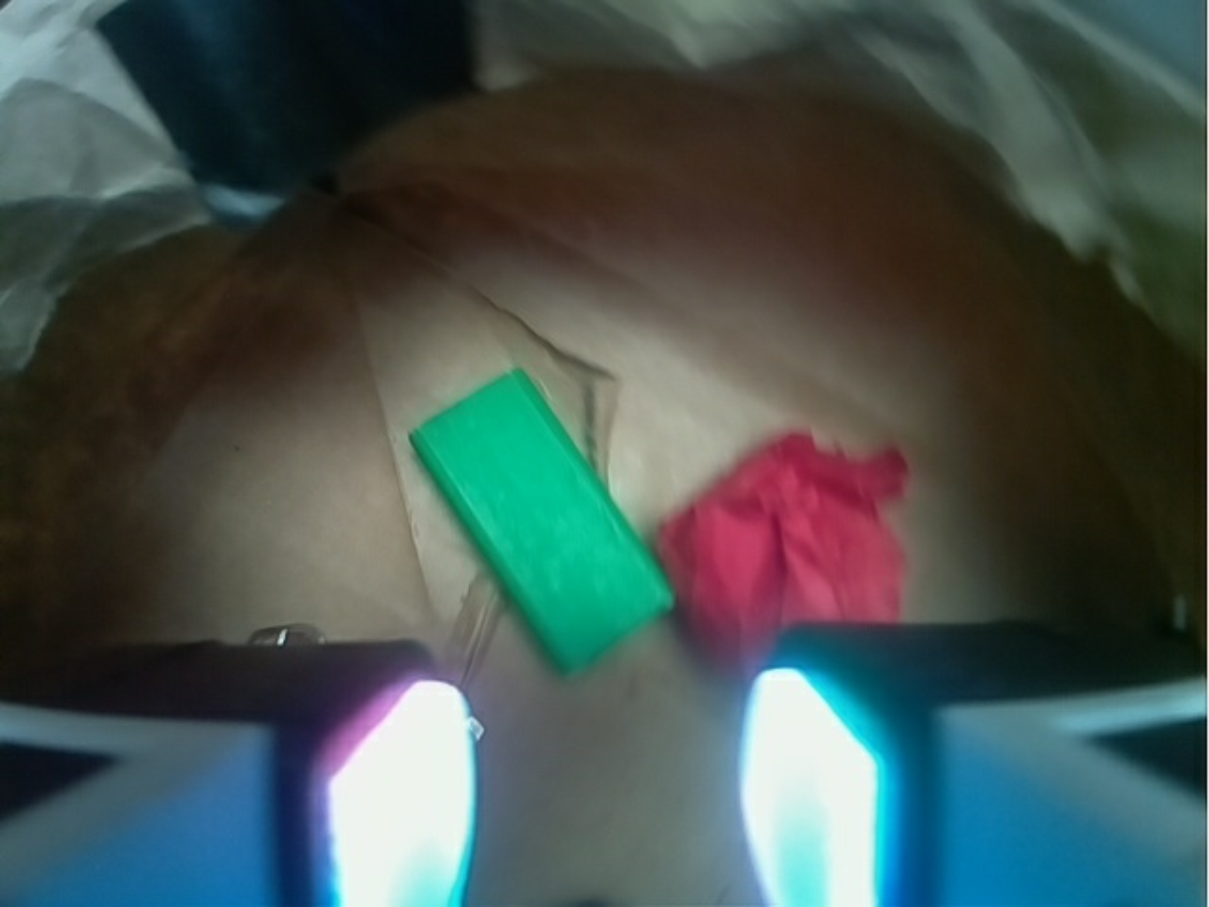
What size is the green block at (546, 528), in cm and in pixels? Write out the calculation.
Physical size ~ 6.4 cm
Edges: (461, 399), (621, 640)
Apparent size = sqrt((621 - 461)**2 + (640 - 399)**2) = 289 px
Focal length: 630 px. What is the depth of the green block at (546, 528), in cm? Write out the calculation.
Depth = focal length * physical size / apparent size = 630 * 6.4 / 289 = 14.0 cm
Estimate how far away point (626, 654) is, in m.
0.140
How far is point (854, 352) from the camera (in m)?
0.146
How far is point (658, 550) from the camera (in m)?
0.143
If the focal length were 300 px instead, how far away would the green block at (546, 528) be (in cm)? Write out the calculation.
Depth = focal length * physical size / apparent size = 300 * 6.4 / 289 = 6.6 cm
